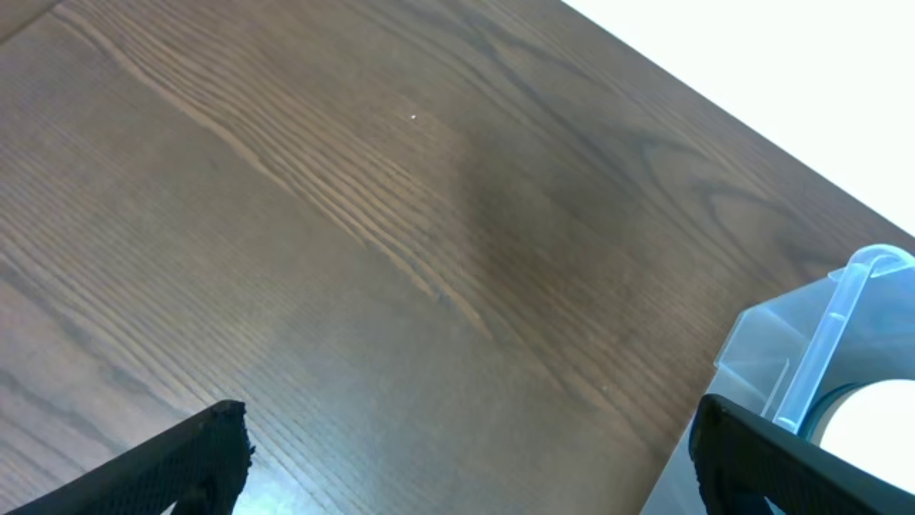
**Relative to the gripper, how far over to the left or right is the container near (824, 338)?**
22.9 cm right, more or less.

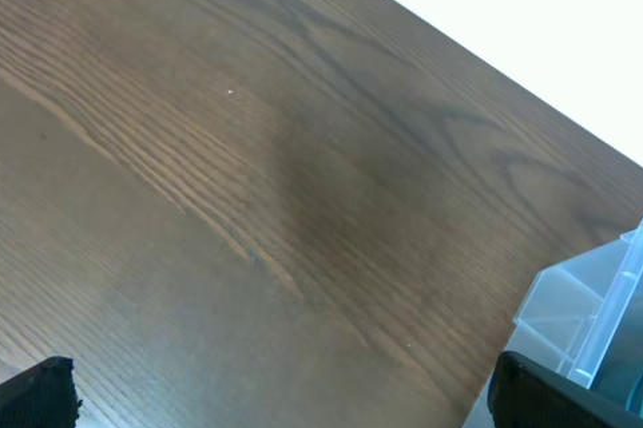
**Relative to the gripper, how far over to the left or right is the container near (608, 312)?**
22.3 cm right, more or less.

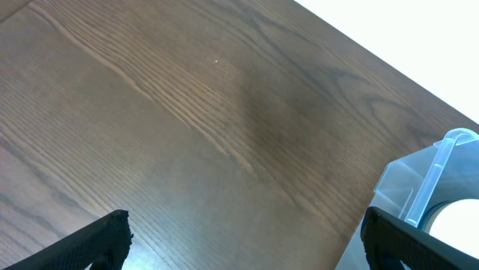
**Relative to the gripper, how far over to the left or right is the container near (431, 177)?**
22.9 cm right, more or less.

